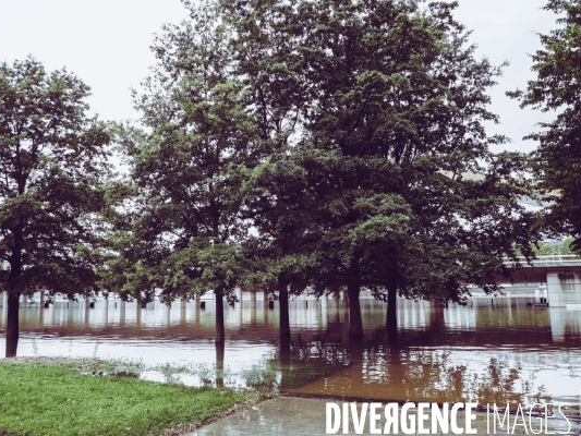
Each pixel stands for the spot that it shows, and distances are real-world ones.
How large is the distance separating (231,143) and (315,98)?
519cm

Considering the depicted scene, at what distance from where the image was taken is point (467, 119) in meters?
24.0

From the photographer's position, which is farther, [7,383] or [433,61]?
[433,61]

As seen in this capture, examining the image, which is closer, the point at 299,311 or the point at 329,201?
the point at 329,201

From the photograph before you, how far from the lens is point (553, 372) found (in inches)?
517

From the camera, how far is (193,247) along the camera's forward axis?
1621 centimetres

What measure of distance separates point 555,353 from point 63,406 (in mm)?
15622

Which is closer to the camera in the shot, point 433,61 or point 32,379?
point 32,379

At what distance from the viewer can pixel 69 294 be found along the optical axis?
57.1 feet

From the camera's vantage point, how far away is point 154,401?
28.2 ft

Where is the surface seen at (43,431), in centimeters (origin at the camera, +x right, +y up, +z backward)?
(-355, -306, -698)

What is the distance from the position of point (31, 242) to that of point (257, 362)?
29.8 feet

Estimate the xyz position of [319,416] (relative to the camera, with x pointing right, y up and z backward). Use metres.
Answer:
(0.47, -3.21, -7.91)

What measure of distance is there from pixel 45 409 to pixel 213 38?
52.3 feet

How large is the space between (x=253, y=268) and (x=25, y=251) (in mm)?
8548

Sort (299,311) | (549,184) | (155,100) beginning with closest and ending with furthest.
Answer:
(549,184)
(155,100)
(299,311)

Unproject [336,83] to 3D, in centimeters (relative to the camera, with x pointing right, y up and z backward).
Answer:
(191, 562, -2050)

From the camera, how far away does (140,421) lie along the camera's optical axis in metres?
7.37

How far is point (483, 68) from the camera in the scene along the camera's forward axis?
23941 millimetres

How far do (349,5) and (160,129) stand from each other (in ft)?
31.0

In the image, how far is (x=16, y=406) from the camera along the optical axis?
8344 mm

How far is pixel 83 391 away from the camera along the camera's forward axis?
943cm

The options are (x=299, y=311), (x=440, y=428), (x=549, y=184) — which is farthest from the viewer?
(x=299, y=311)
